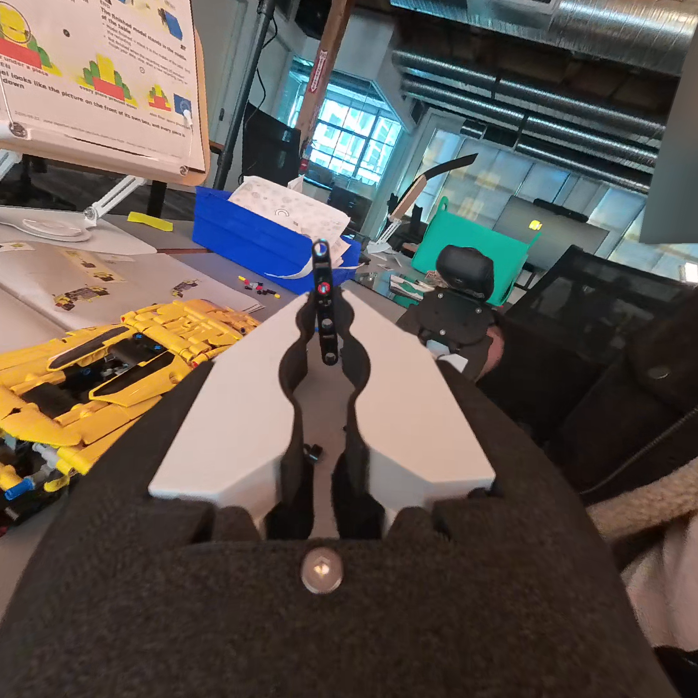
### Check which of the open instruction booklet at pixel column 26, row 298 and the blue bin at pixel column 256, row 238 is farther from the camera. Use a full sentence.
Between the open instruction booklet at pixel column 26, row 298 and the blue bin at pixel column 256, row 238, the object deeper in the scene is the blue bin.

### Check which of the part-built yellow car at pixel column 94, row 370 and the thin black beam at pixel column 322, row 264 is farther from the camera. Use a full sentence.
Between the part-built yellow car at pixel column 94, row 370 and the thin black beam at pixel column 322, row 264, the object deeper in the scene is the part-built yellow car.

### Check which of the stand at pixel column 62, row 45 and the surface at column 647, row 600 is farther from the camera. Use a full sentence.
Between the stand at pixel column 62, row 45 and the surface at column 647, row 600, the object deeper in the scene is the stand at pixel column 62, row 45.

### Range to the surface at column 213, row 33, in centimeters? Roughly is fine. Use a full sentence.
The z-distance from the camera to the surface at column 213, row 33 is 382 cm.

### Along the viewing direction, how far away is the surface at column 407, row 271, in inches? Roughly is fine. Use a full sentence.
In this image, the depth of the surface at column 407, row 271 is roughly 54 in.

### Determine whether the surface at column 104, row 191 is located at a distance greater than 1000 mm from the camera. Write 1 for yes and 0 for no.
1

